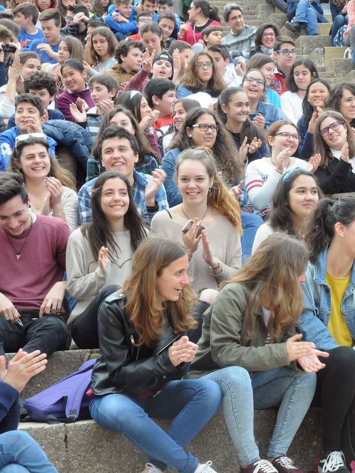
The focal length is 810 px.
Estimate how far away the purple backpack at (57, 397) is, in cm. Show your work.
Opposite edges: (23, 406), (97, 359)
True size: about 39.6 cm
Apparent size = sqrt((97 - 23)^2 + (406 - 359)^2) = 88 px
Distance from the camera = focal length * true size / apparent size = 810 * 39.6 / 88 = 364.5 cm
